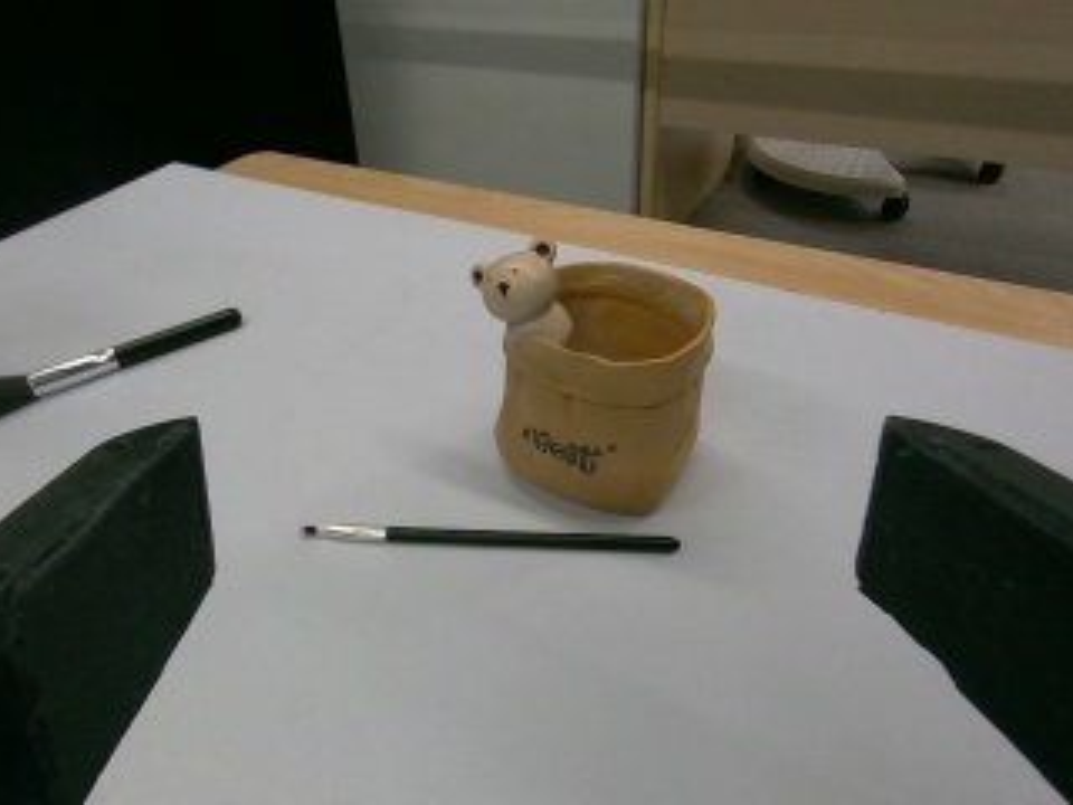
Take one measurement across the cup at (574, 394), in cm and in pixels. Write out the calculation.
Real size ≈ 9.6 cm
Edge pixels: (551, 491), (606, 263)
Size in pixels = √((606 − 551)² + (491 − 263)²) = 235 px
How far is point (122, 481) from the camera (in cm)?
7.5
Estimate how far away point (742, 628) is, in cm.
24.7
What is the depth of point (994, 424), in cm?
31.2
